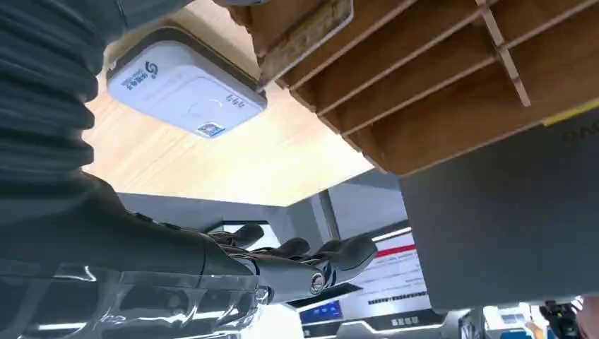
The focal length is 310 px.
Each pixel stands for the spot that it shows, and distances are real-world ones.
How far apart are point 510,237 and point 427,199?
7.8 centimetres

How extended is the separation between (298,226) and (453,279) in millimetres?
1371

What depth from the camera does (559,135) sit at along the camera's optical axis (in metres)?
0.26

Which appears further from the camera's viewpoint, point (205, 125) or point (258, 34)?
point (205, 125)

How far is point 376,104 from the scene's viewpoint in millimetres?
203

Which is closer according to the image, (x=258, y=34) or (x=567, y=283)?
(x=258, y=34)

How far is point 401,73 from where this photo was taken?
7.69 inches

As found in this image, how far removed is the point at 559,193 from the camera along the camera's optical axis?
0.25 meters

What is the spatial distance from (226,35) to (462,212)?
0.27 metres

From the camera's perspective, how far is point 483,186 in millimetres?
284

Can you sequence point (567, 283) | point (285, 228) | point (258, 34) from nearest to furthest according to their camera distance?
1. point (258, 34)
2. point (567, 283)
3. point (285, 228)

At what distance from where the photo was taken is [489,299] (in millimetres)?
261

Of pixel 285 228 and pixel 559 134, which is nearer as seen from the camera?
pixel 559 134

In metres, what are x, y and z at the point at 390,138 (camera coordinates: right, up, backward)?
(0.073, 0.028, -0.247)

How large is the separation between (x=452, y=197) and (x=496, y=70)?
0.13m

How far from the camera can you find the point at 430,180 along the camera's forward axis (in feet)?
1.03

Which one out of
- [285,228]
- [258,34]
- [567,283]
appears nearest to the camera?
[258,34]

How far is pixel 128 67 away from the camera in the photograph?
23.0cm

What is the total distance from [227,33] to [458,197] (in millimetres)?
259

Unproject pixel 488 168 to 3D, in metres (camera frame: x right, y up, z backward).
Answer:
(0.177, 0.003, -0.285)

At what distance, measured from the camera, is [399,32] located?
0.17m

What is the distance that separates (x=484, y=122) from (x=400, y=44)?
0.282 feet

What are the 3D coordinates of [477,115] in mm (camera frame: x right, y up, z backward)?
(121, 39, -208)
